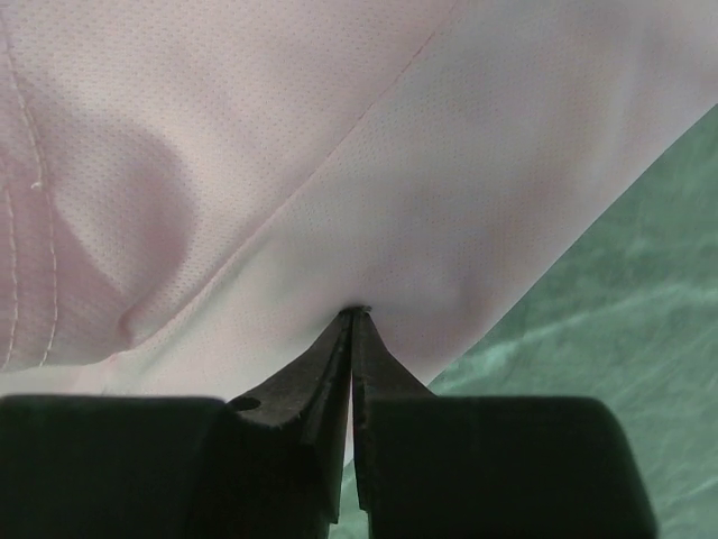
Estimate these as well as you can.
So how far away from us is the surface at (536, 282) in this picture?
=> Roughly 6.3 inches
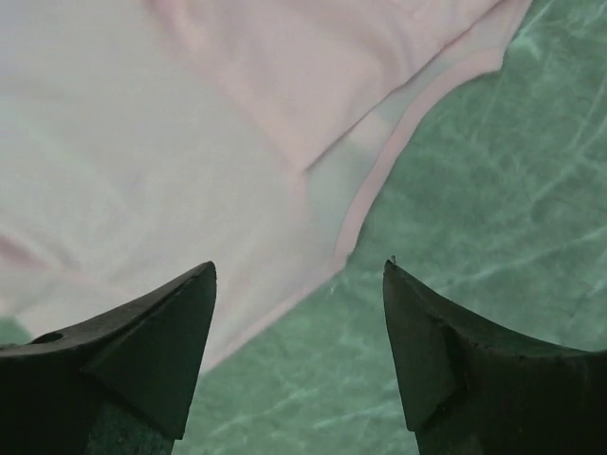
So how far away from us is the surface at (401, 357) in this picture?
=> Roughly 4.6 inches
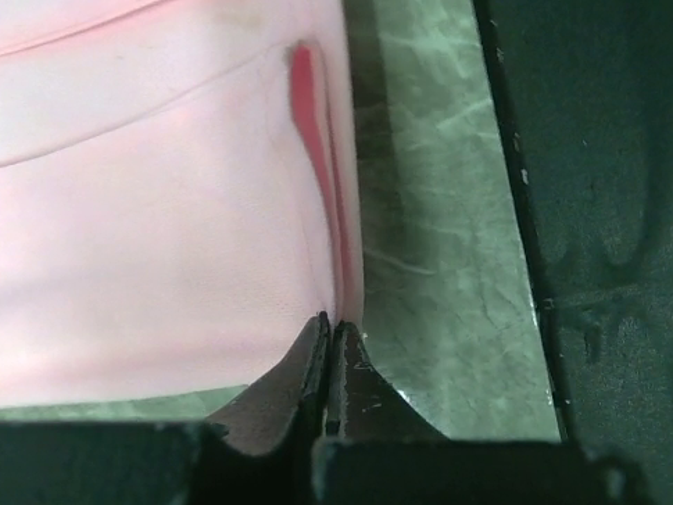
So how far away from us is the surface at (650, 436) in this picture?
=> Roughly 6.5 inches
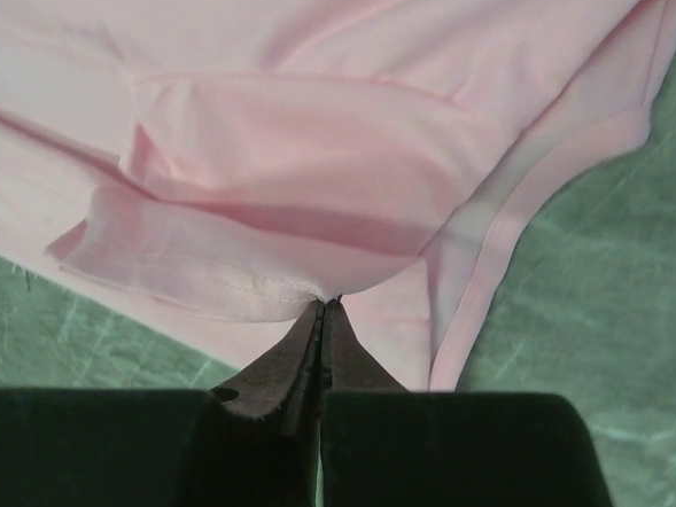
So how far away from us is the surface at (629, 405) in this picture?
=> Roughly 8.4 inches
